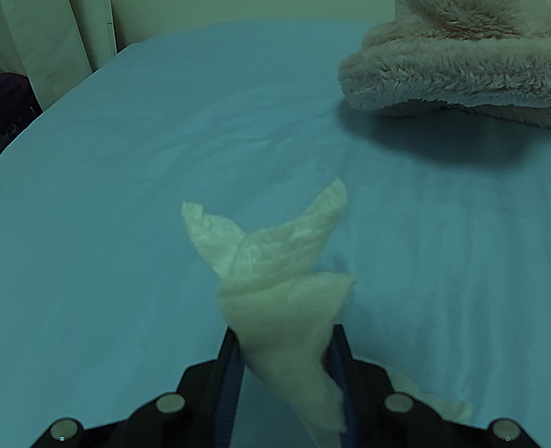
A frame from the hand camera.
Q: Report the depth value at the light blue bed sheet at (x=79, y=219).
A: 261 mm.
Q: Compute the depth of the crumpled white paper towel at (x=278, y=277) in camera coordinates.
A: 104 mm.
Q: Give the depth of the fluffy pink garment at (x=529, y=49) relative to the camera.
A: 130 mm.
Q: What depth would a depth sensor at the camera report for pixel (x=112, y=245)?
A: 233 mm.
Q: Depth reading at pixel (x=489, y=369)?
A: 138 mm.
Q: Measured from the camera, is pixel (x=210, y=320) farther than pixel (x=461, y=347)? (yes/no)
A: Yes.
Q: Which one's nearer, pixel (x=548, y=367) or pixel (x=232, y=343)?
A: Pixel (x=232, y=343).
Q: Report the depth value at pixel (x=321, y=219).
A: 101 mm.
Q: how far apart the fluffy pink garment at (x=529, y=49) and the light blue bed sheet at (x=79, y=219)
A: 323 mm.
